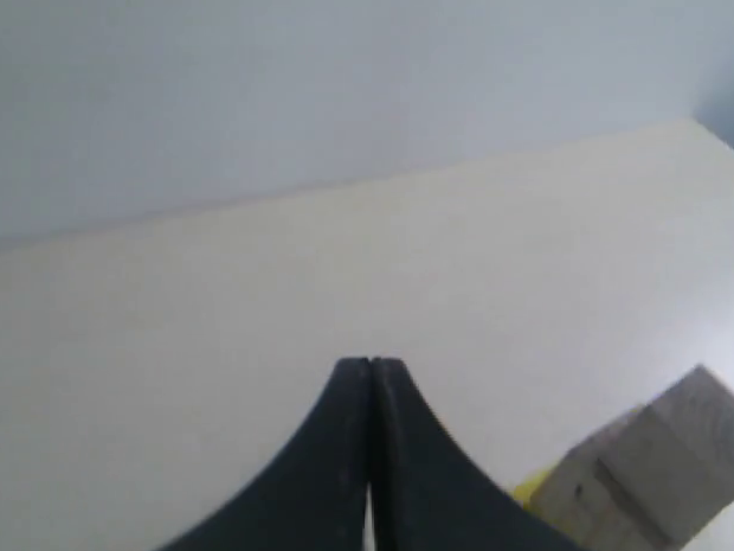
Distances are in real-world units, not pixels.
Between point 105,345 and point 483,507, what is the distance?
44.3 cm

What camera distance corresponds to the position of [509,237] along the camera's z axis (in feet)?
2.115

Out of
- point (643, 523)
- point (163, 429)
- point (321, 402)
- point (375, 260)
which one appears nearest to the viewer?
point (321, 402)

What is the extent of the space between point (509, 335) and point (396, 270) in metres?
0.124

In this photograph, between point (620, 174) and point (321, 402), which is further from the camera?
point (620, 174)

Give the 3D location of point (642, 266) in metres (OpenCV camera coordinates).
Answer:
(0.309, -0.011, 0.658)

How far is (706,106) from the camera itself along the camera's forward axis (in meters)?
0.901

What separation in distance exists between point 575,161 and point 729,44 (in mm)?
284

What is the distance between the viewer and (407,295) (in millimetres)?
553

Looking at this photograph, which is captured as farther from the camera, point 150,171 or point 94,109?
point 150,171

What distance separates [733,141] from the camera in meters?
1.036

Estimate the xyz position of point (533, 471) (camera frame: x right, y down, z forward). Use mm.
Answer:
(128, 149, 458)

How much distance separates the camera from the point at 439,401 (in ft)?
1.585

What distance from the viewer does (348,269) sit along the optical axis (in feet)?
1.840

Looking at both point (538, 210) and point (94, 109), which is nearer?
point (94, 109)

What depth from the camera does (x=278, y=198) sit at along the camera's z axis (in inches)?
23.82

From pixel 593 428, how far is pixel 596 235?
263 mm

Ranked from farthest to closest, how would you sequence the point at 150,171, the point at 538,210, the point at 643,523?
1. the point at 538,210
2. the point at 150,171
3. the point at 643,523

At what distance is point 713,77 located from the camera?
0.852 metres

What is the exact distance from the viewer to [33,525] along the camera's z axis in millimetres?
369

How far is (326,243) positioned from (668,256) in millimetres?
404

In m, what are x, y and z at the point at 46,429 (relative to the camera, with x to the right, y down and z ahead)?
(-0.218, 0.104, 0.407)

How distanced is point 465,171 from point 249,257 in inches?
12.18
